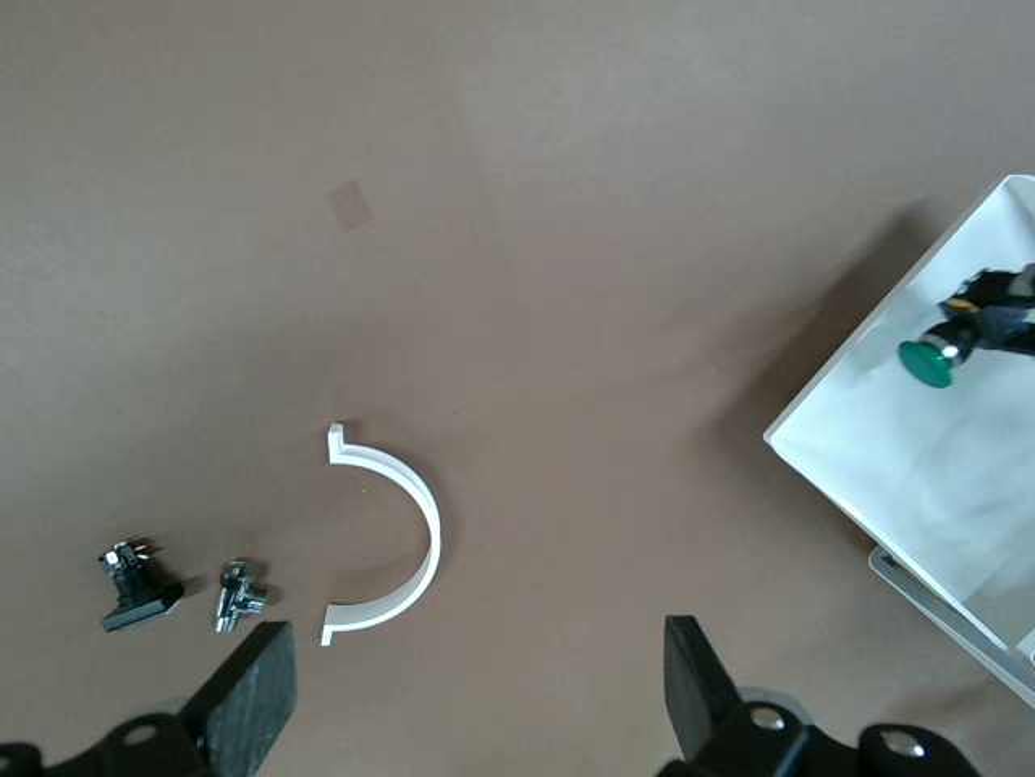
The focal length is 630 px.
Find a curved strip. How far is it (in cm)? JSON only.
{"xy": [343, 615], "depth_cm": 53.2}
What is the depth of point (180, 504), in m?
0.494
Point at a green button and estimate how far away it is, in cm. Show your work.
Location: (929, 365)
Edges: (902, 342), (950, 383)
Size in pixels = sqrt((950 - 902)^2 + (383 - 342)^2) = 63 px
Actual size: about 4.2 cm
Depth = focal length * actual size / size in pixels = 630 * 4.2 / 63 = 42.0 cm
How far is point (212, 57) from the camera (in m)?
0.411
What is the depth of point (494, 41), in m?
0.430
